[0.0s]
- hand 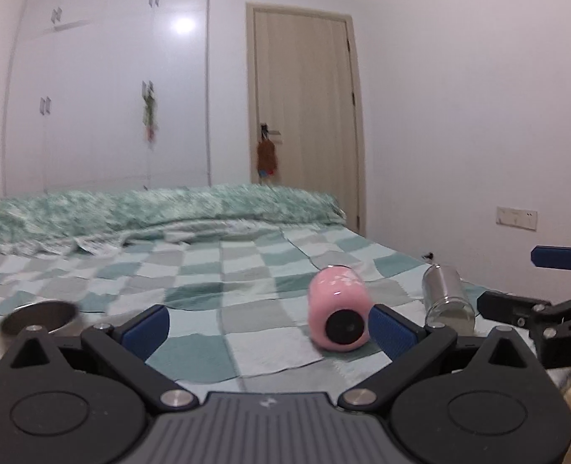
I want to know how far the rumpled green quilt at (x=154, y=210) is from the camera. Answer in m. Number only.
1.030
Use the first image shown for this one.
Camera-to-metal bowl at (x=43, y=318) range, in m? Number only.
0.202
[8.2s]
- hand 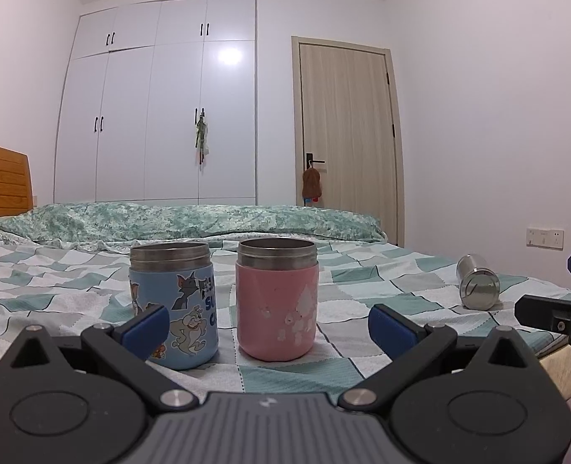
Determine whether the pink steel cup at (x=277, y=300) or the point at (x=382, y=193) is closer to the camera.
pink steel cup at (x=277, y=300)
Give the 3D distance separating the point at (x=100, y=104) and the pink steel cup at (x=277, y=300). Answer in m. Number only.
2.692
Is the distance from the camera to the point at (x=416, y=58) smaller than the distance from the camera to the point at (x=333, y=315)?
no
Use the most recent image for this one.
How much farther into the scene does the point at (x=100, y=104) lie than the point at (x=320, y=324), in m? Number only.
1.778
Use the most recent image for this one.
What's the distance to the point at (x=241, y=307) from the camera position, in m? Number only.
0.297
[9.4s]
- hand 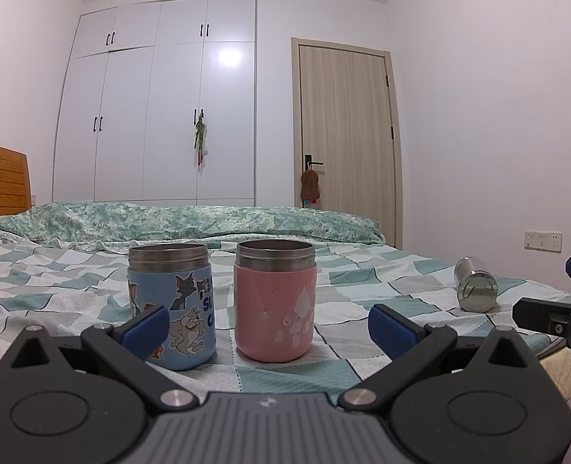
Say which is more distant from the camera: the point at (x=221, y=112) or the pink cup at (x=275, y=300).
point at (x=221, y=112)
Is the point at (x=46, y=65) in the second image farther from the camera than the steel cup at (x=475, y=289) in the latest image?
yes
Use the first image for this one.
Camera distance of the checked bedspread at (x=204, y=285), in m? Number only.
0.548
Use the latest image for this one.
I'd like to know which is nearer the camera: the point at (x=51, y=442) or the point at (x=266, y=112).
point at (x=51, y=442)
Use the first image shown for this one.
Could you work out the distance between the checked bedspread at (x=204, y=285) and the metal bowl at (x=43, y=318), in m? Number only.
0.351
